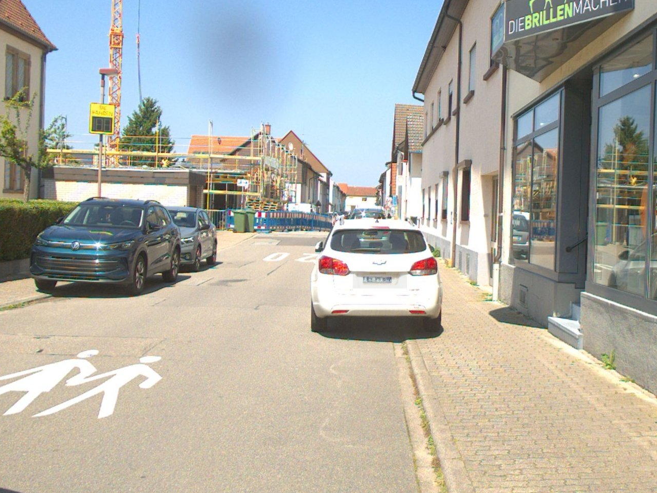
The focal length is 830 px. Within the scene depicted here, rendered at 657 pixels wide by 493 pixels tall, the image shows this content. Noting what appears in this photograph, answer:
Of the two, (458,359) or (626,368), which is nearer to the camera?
(626,368)

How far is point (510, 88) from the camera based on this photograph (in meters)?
15.2

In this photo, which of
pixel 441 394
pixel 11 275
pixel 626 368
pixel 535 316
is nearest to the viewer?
pixel 441 394

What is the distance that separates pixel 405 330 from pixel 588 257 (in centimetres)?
268

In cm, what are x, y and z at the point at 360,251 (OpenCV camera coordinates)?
(41, 6, 1057)

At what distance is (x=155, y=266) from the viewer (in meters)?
16.2

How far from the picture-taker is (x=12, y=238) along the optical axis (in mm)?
16907

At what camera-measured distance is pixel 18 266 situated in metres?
17.4

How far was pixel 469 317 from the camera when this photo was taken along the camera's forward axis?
504 inches

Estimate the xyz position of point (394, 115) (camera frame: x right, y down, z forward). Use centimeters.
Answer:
(564, -1060, 6952)

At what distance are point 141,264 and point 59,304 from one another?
1.93 metres

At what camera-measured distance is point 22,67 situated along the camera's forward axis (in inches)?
1374

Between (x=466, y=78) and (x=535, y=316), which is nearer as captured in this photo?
(x=535, y=316)

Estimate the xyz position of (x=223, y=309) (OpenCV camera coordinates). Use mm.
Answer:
(-1650, 945, 13202)

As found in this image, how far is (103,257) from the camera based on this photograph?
14.4 m

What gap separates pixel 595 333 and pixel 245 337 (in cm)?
434

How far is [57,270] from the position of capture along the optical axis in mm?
14515

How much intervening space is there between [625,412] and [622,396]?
0.60 metres

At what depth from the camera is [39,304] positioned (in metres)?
13.6

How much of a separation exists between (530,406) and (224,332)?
5187 millimetres

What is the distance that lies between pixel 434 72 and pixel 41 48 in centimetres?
1676

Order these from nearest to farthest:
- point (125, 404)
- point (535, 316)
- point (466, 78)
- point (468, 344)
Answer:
point (125, 404), point (468, 344), point (535, 316), point (466, 78)
